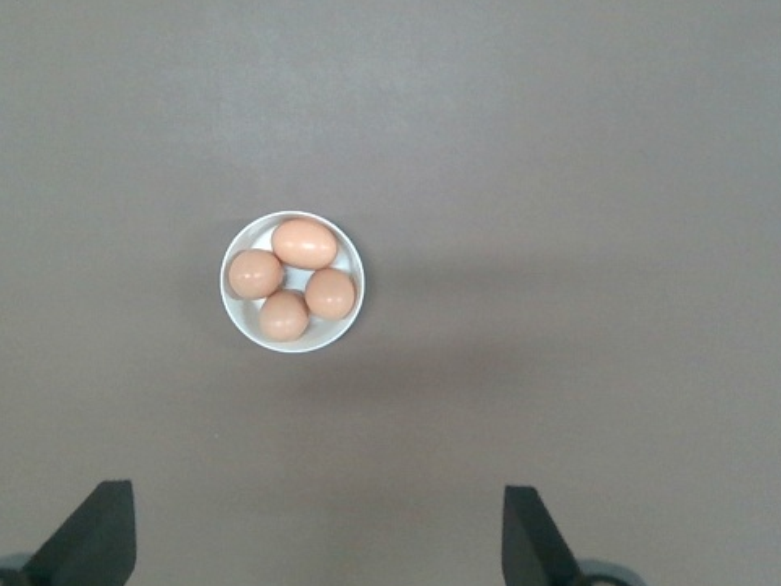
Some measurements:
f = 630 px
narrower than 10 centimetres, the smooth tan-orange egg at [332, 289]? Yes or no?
Yes.
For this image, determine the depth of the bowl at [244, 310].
53.8 centimetres.
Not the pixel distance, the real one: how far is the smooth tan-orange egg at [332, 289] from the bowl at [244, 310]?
8.0 centimetres.
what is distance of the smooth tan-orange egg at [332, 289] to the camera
52.0 centimetres.
